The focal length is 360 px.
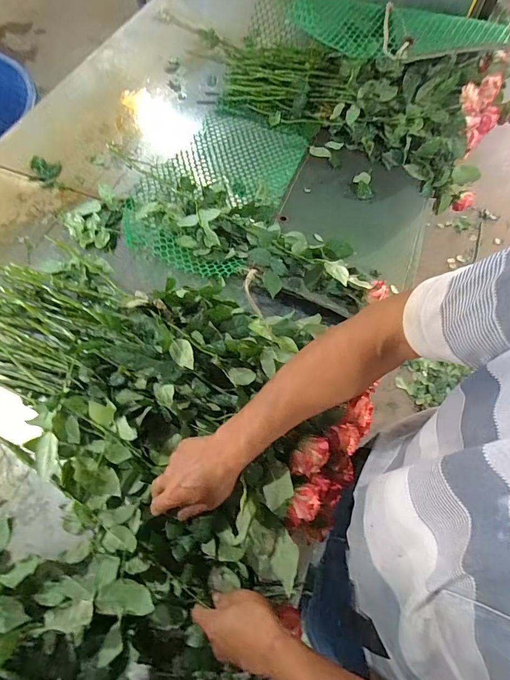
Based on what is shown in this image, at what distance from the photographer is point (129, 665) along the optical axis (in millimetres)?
378

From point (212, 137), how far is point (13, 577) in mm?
982

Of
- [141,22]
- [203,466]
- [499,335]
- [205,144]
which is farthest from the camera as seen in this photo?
[141,22]

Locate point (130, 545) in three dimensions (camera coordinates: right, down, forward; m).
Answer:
(-0.159, 0.261, 0.446)

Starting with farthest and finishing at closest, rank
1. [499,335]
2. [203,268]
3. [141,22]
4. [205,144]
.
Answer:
[141,22] → [205,144] → [203,268] → [499,335]

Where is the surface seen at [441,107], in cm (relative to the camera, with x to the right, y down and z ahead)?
(42.4, -53.1, 85.5)

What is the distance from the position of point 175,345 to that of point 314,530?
31.6 cm

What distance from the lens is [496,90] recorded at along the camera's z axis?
0.807 metres

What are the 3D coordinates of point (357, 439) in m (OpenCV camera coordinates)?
(0.139, 0.137, 0.493)

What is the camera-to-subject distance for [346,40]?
2.854 ft

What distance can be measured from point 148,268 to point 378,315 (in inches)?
20.18

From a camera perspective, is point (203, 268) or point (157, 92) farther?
point (157, 92)

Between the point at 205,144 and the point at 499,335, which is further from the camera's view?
the point at 205,144

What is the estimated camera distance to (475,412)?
294 millimetres

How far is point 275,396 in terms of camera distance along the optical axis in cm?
41.5

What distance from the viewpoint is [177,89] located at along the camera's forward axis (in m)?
1.008

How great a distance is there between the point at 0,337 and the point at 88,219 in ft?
1.012

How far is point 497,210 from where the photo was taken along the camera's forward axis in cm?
176.6

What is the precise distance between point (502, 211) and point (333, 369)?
1.853 metres

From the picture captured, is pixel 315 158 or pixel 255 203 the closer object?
pixel 255 203

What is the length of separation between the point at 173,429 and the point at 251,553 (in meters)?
0.195

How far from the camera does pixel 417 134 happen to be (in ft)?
2.904

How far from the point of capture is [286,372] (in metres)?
0.418
